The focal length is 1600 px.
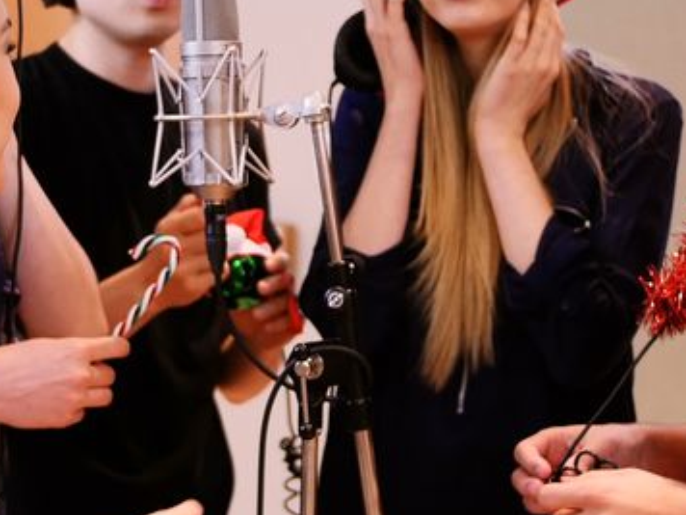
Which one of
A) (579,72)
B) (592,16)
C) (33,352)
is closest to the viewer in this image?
(33,352)

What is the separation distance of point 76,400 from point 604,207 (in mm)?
675

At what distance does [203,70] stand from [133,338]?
0.68 m

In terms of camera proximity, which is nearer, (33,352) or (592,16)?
(33,352)

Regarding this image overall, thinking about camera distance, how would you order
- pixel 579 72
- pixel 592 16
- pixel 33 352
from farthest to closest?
pixel 592 16
pixel 579 72
pixel 33 352

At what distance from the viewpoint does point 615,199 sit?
6.32 feet

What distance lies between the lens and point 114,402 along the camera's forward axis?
6.64 ft

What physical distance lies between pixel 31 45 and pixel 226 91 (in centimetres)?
253

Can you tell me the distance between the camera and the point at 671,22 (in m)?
3.48

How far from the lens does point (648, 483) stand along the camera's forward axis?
145 centimetres

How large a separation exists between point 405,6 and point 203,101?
67 centimetres

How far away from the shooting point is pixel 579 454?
1.57m

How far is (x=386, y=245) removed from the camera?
1.94 meters

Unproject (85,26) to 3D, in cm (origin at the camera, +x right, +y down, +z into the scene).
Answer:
(-35, -31, 214)

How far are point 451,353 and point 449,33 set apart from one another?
1.41 feet

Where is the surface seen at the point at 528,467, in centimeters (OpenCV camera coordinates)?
(19, 22, 167)

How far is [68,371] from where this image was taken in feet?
5.54

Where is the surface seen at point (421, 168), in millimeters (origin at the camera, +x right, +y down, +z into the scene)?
(99, -112, 2016)

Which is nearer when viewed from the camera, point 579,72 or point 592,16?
point 579,72

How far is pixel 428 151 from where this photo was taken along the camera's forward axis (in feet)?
6.56

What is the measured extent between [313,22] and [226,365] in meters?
1.74

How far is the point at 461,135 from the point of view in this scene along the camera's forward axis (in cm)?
201
